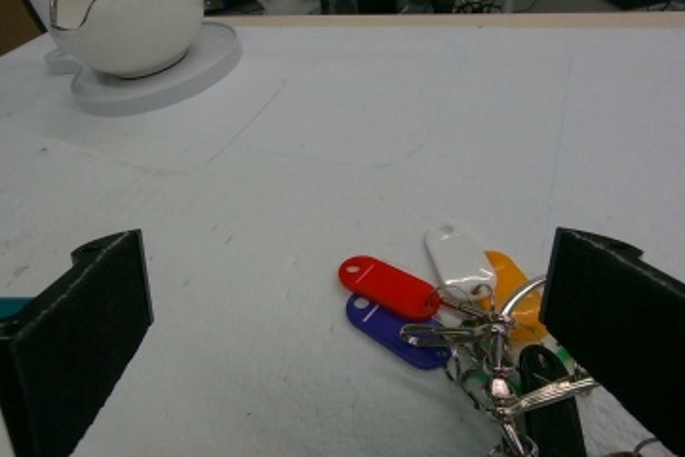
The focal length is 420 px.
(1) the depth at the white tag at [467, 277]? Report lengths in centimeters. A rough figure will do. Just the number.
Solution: 17
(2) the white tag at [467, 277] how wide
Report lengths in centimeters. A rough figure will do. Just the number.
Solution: 2
